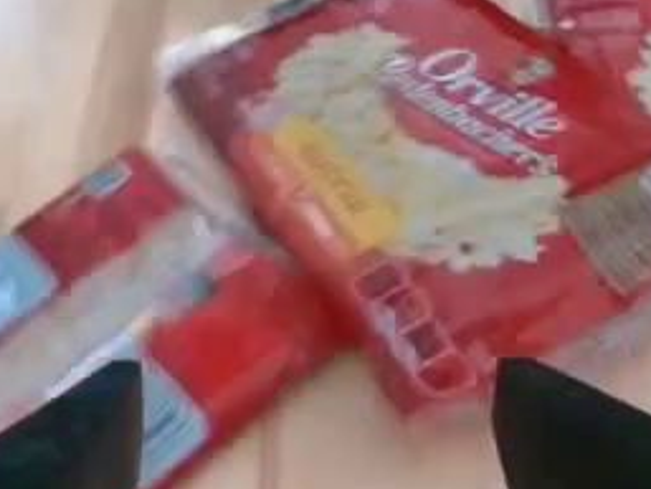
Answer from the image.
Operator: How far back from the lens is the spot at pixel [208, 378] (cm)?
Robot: about 20.0 cm
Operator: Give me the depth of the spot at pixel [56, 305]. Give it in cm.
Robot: about 21.5 cm
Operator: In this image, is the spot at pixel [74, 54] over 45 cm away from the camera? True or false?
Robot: false
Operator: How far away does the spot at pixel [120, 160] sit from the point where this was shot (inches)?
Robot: about 10.0 in
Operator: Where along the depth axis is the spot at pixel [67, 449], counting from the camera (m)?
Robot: about 0.074 m
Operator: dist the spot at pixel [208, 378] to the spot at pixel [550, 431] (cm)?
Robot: about 12.0 cm
